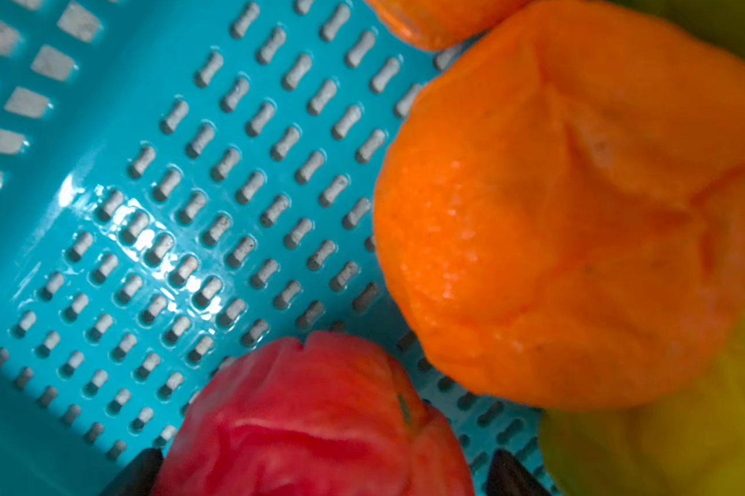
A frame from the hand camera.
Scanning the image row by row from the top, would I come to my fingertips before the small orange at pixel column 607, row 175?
no
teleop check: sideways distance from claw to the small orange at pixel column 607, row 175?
right 0.040 m
